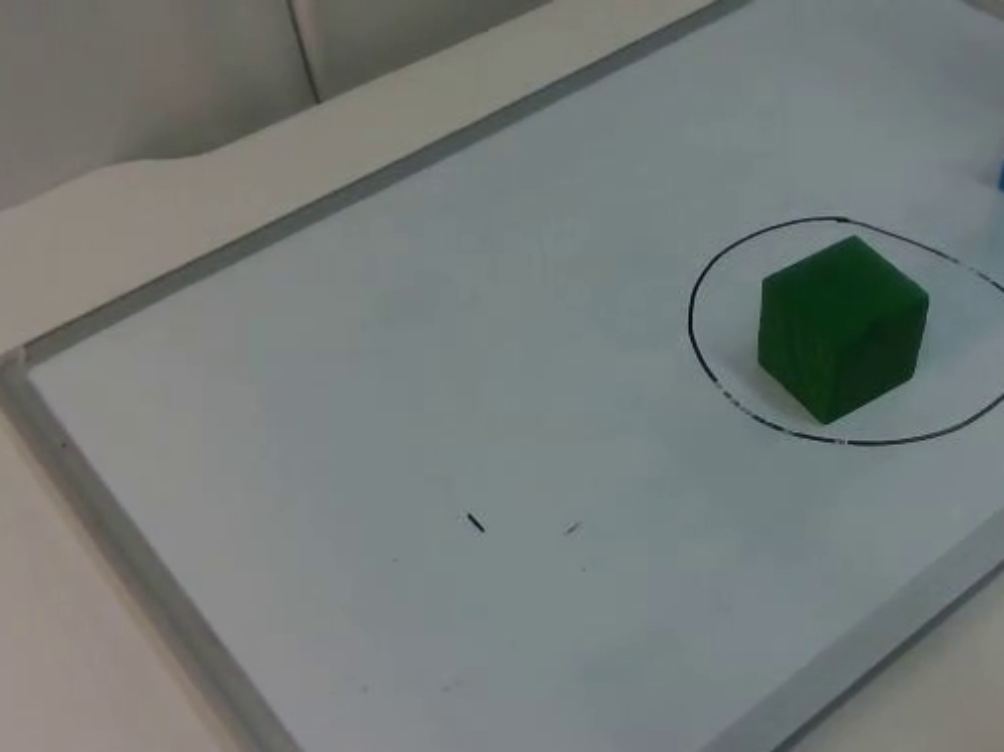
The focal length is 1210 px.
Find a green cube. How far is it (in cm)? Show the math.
Position in the image: (844, 328)
Edge pixels: (761, 368), (921, 288)
Span in the image = √((921 - 761)² + (368 - 288)²) = 179 px
True span ≈ 7.6 cm
Distance = focal length · true span / span in the image = 1210 · 7.6 / 179 = 51.4 cm
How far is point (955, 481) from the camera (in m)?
0.501
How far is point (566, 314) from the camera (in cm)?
58.4
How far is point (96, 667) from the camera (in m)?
0.469
